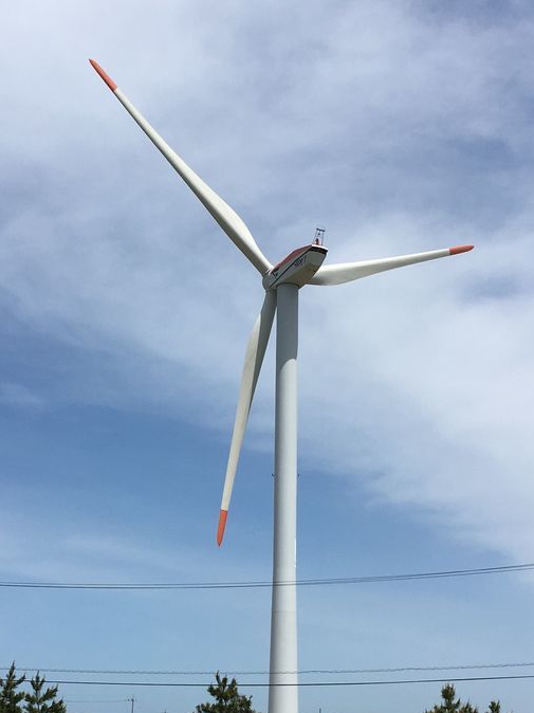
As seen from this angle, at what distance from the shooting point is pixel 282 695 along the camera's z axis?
55.9 m

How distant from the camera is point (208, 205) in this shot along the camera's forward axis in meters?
58.6

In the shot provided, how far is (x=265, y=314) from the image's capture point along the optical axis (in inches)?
2371

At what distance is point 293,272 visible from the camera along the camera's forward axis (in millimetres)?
59801

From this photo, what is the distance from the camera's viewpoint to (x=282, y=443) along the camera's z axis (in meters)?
58.2

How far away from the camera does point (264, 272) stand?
6200 cm
